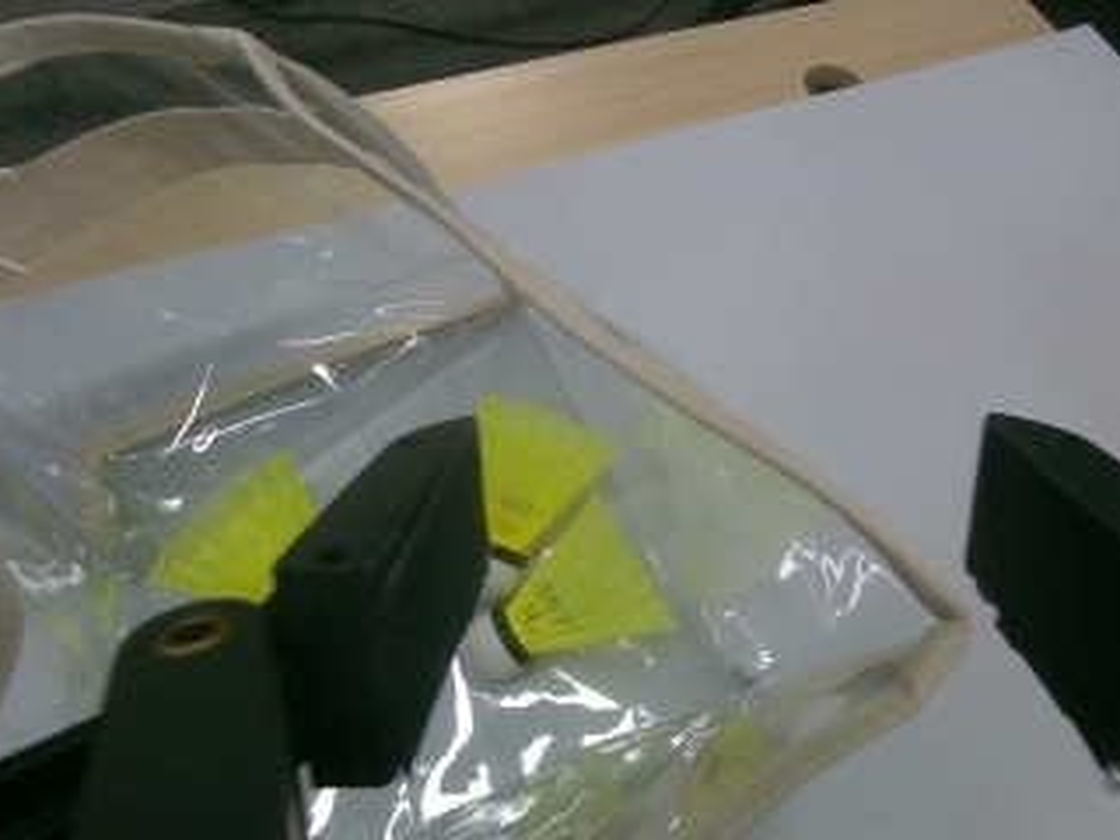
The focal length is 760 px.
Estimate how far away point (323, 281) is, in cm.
36.9
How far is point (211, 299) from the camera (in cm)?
35.4
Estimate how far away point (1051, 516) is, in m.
0.083
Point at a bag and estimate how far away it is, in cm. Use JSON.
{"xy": [218, 299], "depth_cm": 35.4}
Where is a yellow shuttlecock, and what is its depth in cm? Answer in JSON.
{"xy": [589, 603], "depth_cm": 32.2}
